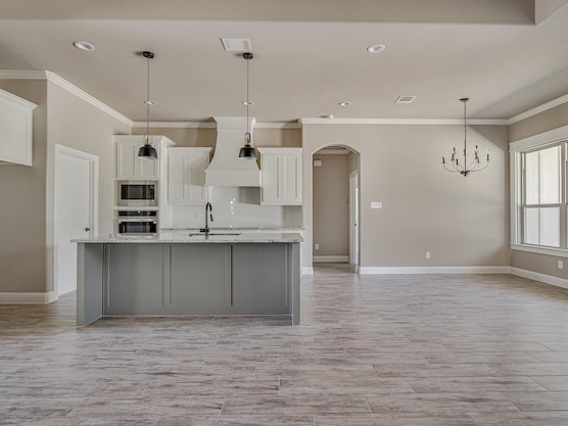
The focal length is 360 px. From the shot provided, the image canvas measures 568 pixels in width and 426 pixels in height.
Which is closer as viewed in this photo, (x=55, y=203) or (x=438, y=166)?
(x=55, y=203)

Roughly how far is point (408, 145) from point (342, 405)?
5.63m

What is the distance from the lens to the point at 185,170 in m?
6.82

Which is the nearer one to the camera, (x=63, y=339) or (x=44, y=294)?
(x=63, y=339)

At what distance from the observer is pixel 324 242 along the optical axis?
882 centimetres

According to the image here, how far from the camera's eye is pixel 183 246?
13.2ft

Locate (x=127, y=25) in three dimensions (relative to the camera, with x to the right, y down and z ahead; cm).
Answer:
(-145, -174, 340)

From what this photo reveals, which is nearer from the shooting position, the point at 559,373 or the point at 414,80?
the point at 559,373

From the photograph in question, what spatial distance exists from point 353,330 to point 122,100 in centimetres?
484

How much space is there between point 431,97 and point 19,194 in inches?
229

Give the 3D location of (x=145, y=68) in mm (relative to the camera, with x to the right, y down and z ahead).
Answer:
(-1675, -1746, 4447)

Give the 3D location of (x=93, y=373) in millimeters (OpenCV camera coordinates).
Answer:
(-1349, 1137, 2615)

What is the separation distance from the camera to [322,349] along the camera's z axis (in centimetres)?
304

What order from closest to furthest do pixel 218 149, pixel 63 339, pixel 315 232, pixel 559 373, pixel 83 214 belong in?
pixel 559 373
pixel 63 339
pixel 83 214
pixel 218 149
pixel 315 232

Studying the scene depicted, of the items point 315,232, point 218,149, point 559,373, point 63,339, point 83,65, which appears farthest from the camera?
point 315,232

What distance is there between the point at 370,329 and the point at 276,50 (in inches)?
120

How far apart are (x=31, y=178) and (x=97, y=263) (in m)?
1.69

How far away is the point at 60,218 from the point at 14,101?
1.53m

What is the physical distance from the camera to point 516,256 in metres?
6.64

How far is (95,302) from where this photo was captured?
12.9ft

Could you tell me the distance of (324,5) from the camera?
10.9ft

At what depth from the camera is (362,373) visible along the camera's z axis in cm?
259

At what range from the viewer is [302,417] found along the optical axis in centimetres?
204
